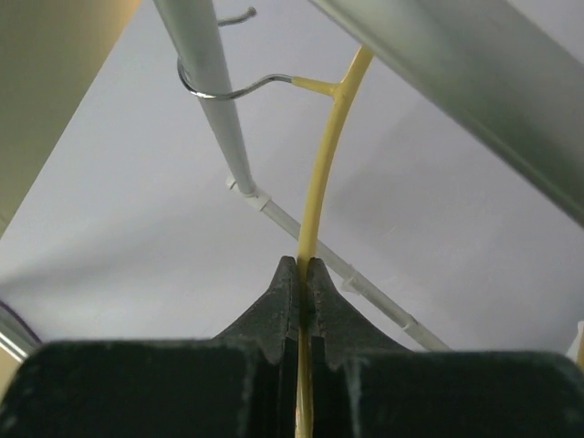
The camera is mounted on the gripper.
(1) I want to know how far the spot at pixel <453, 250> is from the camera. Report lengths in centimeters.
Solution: 67.9 centimeters
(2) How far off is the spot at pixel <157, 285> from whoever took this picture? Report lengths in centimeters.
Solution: 79.9 centimeters
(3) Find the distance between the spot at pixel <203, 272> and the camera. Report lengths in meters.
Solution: 0.774 meters
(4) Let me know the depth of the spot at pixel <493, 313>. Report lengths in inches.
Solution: 26.9 inches
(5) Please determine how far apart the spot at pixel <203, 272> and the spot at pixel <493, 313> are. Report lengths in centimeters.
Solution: 54.1 centimeters
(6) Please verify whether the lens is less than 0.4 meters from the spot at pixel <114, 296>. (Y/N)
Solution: N
